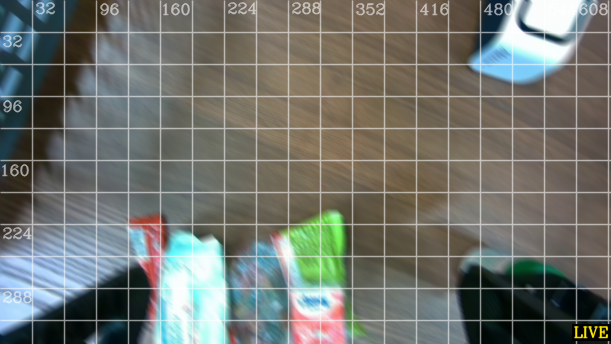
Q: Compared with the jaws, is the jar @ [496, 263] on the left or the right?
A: Right for the jar @ [496, 263].
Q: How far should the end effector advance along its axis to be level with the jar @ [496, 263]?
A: About 192 mm along the axis.
